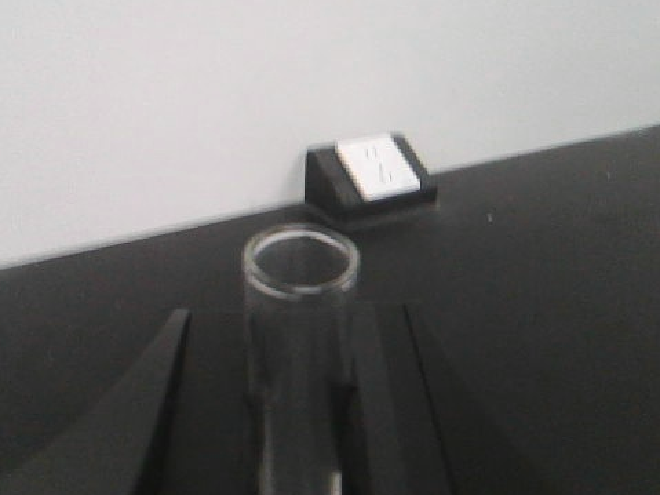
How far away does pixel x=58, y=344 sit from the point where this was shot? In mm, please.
563 millimeters.
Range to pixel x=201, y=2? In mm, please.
677 millimeters.
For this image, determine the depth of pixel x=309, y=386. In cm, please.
10.1 centimeters.
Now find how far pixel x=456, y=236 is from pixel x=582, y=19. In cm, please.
45.8 centimeters.
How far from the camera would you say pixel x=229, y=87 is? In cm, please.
73.4 centimeters.
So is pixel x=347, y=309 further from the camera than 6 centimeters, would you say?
Yes.
